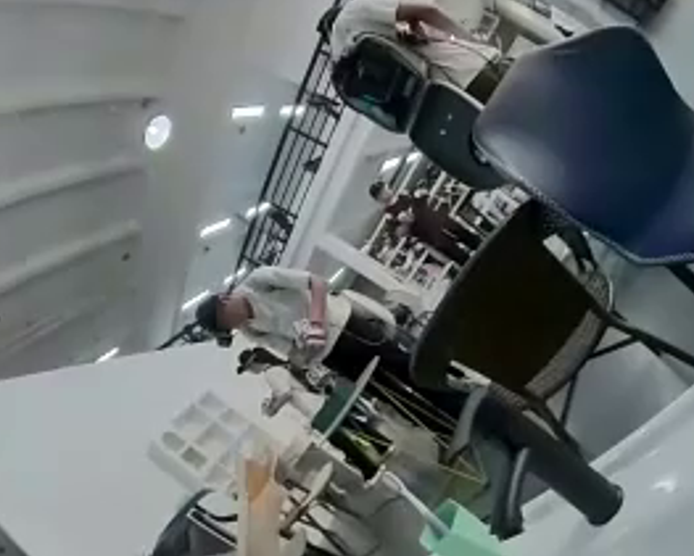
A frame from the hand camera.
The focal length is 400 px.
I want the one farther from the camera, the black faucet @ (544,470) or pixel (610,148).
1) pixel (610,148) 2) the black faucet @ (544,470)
1

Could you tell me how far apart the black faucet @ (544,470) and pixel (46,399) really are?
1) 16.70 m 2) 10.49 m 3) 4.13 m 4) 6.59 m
3

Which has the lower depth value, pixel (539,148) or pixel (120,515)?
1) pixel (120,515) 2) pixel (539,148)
2

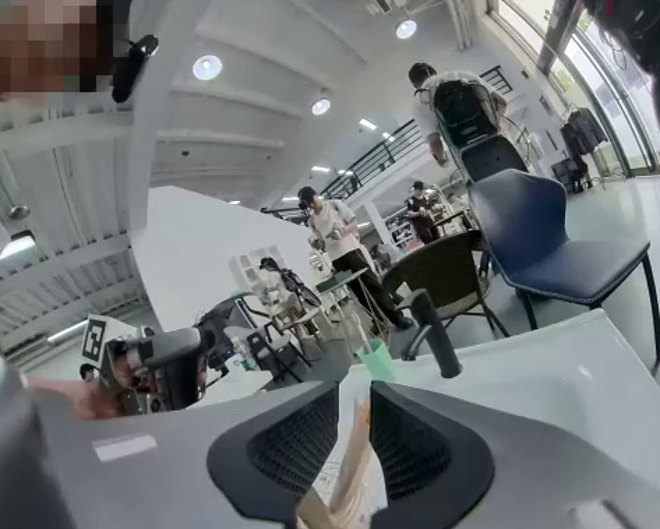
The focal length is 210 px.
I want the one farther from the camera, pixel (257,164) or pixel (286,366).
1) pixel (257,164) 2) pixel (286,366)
1

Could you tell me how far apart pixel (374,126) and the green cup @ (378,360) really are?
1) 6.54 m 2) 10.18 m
1

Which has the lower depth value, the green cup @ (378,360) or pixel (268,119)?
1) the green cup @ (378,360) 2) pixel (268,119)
1

